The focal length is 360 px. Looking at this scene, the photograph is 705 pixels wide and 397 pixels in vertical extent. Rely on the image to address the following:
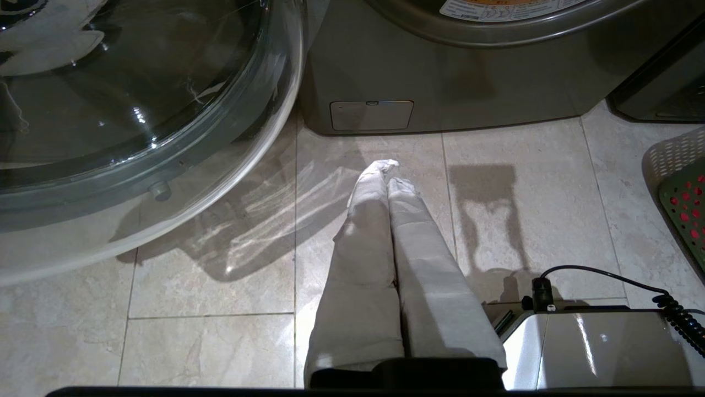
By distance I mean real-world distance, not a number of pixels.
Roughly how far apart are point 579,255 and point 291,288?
0.594 meters

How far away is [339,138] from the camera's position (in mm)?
822

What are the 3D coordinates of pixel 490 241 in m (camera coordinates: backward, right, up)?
(-0.742, 0.287, -0.086)

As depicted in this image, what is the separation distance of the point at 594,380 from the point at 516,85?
0.494m

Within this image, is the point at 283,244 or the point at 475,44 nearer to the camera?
the point at 475,44

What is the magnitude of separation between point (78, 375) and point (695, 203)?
3.995 feet

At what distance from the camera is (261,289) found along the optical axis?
28.16 inches

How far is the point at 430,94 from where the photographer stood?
0.664 metres

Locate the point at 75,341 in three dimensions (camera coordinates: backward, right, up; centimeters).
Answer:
(-68.4, -53.9, -27.5)

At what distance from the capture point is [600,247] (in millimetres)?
734

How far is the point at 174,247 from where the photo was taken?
0.744m

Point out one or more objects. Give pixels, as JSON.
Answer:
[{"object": "open glass door", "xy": [137, 110]}]

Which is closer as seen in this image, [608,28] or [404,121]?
[608,28]

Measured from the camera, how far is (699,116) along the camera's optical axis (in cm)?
78.7

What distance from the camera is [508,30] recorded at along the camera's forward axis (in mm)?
533

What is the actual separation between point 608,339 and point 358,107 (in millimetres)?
539

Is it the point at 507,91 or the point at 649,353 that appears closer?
the point at 649,353

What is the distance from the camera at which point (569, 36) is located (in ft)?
1.780
